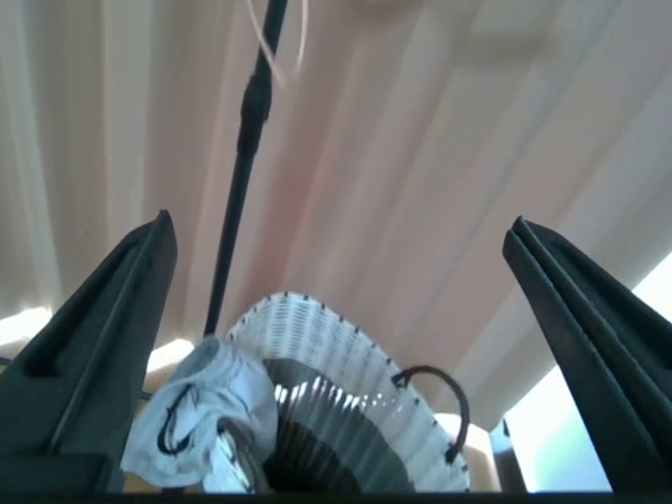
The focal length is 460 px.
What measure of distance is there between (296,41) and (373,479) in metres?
0.744

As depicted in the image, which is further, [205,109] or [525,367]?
[525,367]

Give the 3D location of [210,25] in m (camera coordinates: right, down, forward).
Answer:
(-0.194, -0.349, 0.692)

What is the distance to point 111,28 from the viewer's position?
2.229 ft

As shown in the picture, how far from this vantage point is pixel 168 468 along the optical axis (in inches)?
22.02

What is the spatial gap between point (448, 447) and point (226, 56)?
67.7cm

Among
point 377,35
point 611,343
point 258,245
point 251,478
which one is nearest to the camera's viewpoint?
point 611,343

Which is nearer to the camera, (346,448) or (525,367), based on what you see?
(346,448)

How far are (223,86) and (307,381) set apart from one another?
1.791 ft

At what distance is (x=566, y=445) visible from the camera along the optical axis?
40.62 inches

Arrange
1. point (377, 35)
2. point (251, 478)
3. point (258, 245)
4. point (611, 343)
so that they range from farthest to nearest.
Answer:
point (258, 245) > point (377, 35) > point (251, 478) > point (611, 343)

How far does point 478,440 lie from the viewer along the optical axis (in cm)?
121.3

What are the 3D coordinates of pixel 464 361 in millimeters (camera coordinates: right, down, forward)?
(308, 266, 1121)

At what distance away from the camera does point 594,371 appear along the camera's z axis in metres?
0.132

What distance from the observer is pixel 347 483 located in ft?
2.804

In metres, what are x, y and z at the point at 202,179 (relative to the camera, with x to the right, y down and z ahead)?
(-0.260, -0.139, 0.872)

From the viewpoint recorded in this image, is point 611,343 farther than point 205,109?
No

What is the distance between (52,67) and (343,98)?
47.6 cm

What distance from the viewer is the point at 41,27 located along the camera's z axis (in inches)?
26.03

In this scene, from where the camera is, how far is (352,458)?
0.830 m

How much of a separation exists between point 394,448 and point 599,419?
67.7 centimetres

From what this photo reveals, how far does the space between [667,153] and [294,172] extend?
2.026ft

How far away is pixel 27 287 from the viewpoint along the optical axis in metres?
1.008
